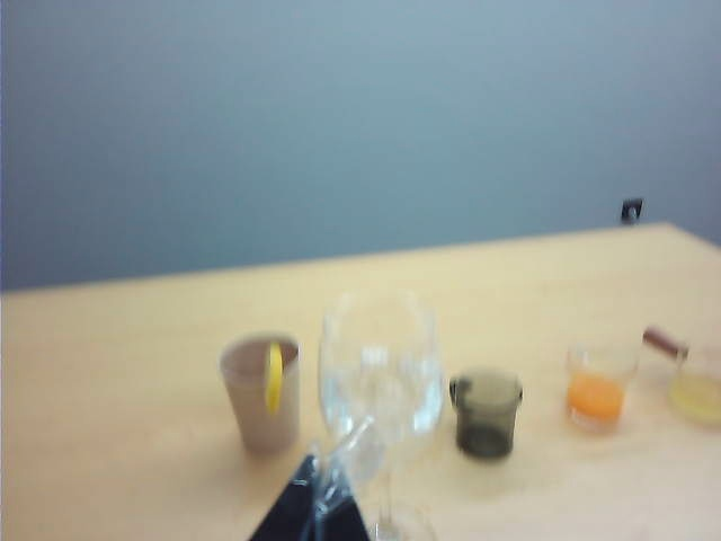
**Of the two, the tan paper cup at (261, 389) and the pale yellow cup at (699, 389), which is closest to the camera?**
the tan paper cup

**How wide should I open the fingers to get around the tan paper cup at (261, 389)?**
0.060 m

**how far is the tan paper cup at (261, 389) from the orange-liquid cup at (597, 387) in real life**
0.304 m

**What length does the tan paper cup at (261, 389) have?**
0.107 m

